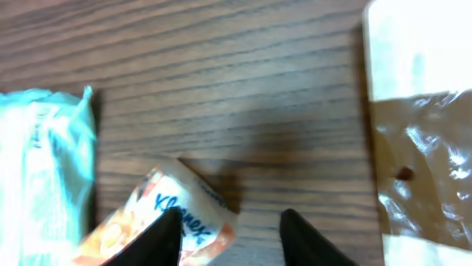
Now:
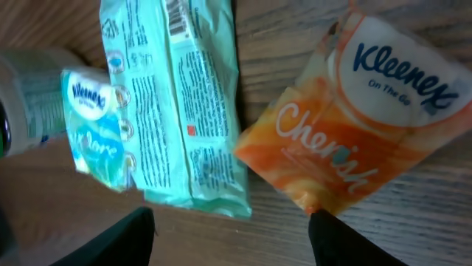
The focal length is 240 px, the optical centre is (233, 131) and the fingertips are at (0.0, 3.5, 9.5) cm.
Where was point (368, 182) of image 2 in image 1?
out of view
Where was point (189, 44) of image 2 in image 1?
[44, 162]
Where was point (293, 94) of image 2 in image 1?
[118, 218]
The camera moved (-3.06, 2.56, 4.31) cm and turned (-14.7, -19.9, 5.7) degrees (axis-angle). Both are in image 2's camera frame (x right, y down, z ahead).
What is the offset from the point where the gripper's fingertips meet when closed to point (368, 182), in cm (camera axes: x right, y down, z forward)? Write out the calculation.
Same point in image 1: out of view, so can't triangulate
Estimated depth: about 8.9 cm
Right of the camera = (x - centre x) * depth / focal length = (368 - 233) * 8.9 / 240 = 5.0 cm
Down from the camera = (y - centre y) * depth / focal length = (182 - 131) * 8.9 / 240 = 1.9 cm
From the fingertips = (right, down, depth) - fingertips = (5.0, 1.9, 8.9) - (0.0, 3.5, 9.5) = (5.0, -1.6, -0.6) cm
Between the fingers? no
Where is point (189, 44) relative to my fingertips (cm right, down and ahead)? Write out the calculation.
Same point in image 1: (44, 162)
Lens distortion: small
Corrected for the turn = (44, 162) rotated by (14.7, 19.9, -5.7) degrees = (155, 111)
Shift in y = 111 - 44 = 67 px
Pixels from centre = 111 - 131 = -20 px
Depth = (focal length * move down - pixels from centre * move ahead) / shift = (240 * 2.56 - (-20) * 4.31) / 67 = (614.4 - (-86.2)) / 67 = 700.6 / 67 = 10.5 cm
Right of the camera = (x - centre x) * depth / focal length = (189 - 233) * 10.5 / 240 = -1.9 cm
Down from the camera = (y - centre y) * depth / focal length = (44 - 131) * 10.5 / 240 = -3.8 cm
From the fingertips = (right, down, depth) - fingertips = (-1.9, -3.8, 10.5) - (0.0, 3.5, 9.5) = (-1.9, -7.3, 1.0) cm
Between the fingers? no
